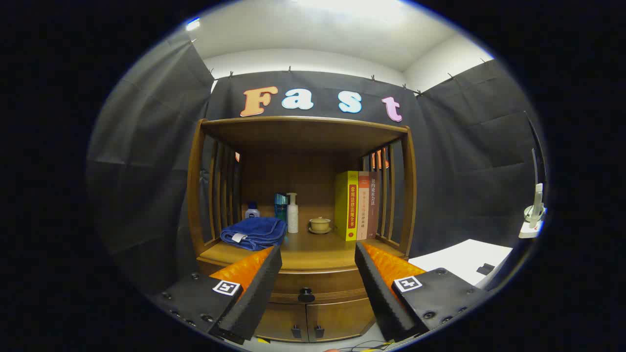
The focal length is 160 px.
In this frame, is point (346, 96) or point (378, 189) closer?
point (378, 189)

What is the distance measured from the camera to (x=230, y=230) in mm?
434

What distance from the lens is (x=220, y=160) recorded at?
490 mm

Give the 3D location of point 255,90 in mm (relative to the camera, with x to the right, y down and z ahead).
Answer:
(-500, -854, 1018)

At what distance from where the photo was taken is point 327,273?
319mm

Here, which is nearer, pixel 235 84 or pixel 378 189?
pixel 378 189

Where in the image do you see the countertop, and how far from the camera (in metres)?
[318,254], 0.417 metres

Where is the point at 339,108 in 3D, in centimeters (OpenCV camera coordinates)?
(15.8, -61.7, 105.0)

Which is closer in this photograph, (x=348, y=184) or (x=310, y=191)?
(x=348, y=184)

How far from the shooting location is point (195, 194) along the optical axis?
32.9cm

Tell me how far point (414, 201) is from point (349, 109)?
3.154ft

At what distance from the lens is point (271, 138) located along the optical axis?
495 millimetres

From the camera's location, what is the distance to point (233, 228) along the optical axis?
447mm

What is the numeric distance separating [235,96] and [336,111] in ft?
2.74

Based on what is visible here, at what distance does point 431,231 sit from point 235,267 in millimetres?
1354

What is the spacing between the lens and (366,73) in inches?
46.26

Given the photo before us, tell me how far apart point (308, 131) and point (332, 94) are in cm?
88.8

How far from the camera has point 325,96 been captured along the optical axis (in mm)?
1055
